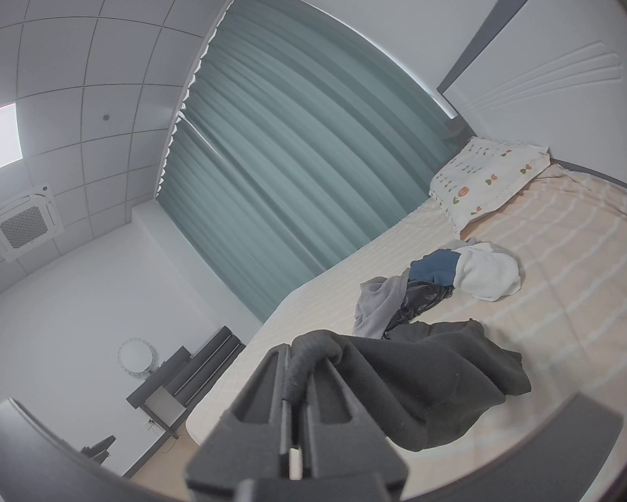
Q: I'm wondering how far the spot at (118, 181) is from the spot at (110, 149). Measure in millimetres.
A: I get 572 millimetres.
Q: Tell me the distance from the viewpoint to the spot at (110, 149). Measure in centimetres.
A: The camera is 140.6 centimetres from the spot at (110, 149).
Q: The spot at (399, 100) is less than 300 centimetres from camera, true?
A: yes
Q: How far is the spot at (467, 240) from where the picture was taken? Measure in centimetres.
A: Maybe 54.1 centimetres.
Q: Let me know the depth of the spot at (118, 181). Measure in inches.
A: Approximately 72.4 inches.
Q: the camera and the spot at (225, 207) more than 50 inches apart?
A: yes
